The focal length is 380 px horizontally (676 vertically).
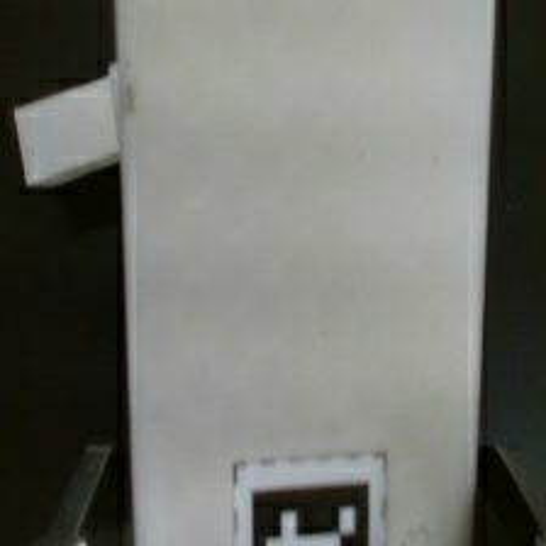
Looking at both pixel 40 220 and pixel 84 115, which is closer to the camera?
pixel 84 115

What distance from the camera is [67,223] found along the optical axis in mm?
218

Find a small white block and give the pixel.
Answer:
[69,135]

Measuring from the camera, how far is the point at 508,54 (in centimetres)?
24.3

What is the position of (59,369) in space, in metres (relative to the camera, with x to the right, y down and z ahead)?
(-0.125, 0.032, 0.222)

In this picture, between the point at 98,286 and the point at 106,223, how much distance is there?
21 millimetres

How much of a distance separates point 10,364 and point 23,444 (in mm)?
27

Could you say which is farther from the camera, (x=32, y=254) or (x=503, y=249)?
(x=503, y=249)

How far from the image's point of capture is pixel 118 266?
0.731ft

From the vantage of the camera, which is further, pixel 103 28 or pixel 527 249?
pixel 527 249

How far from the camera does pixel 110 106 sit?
18.7 cm

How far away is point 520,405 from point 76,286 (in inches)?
11.15

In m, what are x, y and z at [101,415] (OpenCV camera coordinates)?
(-0.103, 0.048, 0.226)

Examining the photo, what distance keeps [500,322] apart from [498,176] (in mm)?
54

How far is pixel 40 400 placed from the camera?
0.728 feet

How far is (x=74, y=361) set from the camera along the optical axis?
0.223 meters

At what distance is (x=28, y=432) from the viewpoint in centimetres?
22.2

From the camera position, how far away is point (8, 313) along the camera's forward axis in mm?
217

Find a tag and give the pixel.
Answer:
(310, 508)
